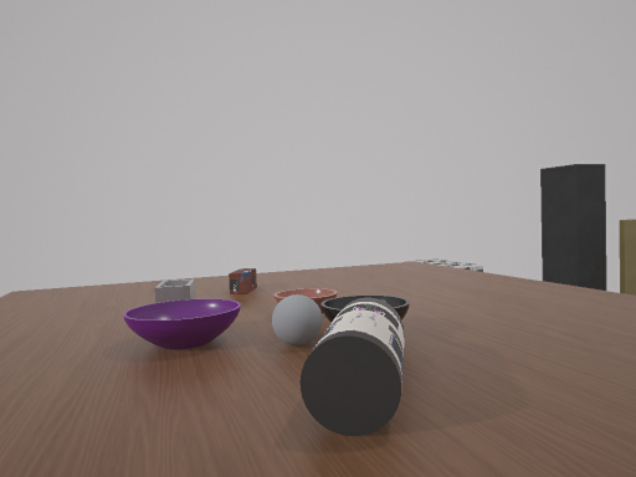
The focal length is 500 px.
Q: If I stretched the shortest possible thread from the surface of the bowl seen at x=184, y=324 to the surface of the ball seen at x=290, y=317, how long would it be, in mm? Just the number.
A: 44
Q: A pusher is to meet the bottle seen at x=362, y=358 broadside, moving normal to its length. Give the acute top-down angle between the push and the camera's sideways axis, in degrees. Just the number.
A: 11
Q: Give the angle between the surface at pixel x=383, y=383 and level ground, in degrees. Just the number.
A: 90
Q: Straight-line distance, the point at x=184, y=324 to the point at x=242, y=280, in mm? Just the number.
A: 420
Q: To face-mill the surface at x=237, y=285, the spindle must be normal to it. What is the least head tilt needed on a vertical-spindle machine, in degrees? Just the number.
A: 90
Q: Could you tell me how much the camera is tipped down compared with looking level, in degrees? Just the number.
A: 3
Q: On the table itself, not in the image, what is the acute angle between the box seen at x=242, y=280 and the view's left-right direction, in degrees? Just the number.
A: 84
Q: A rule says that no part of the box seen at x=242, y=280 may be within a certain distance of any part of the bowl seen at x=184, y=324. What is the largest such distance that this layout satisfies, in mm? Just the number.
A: 290
